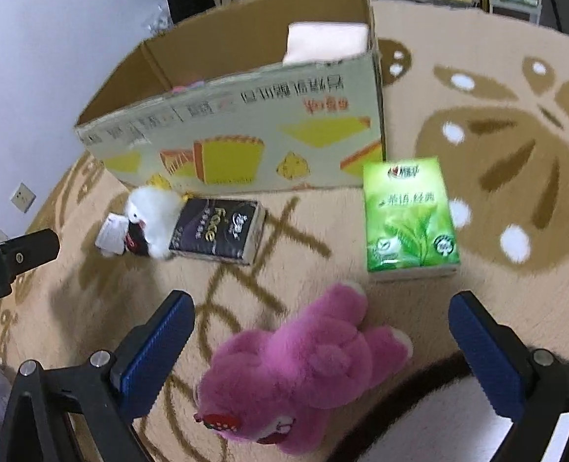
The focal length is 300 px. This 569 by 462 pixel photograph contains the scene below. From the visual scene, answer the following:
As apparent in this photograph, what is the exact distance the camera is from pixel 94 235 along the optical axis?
288mm

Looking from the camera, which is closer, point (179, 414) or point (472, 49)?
point (179, 414)

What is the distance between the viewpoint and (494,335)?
0.069m

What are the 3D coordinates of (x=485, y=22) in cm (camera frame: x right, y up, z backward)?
(29.3, 31.1, -29.8)

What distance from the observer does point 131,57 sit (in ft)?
0.826

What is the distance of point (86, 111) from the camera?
0.700 feet

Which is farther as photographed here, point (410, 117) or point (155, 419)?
point (410, 117)

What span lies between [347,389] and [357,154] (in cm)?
14.0

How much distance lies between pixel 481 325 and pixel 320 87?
13.1cm

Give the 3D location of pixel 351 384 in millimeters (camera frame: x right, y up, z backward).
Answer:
(30, -74, -129)

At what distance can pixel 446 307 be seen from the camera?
15.8 centimetres

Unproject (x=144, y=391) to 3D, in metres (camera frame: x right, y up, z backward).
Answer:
(-0.041, -0.046, -0.071)

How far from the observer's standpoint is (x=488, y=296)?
0.150 metres

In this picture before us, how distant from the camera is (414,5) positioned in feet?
1.215

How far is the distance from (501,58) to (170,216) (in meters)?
0.388

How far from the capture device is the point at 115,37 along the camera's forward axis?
2.963ft

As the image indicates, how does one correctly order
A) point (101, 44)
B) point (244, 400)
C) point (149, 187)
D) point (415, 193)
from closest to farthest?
point (244, 400) < point (415, 193) < point (149, 187) < point (101, 44)

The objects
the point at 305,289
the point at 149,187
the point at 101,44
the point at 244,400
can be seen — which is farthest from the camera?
the point at 101,44

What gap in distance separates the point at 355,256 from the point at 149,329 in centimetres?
14.2

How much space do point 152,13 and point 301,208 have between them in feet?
4.291

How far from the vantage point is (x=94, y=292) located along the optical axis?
24.5 centimetres

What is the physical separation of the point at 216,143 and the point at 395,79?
19.6cm
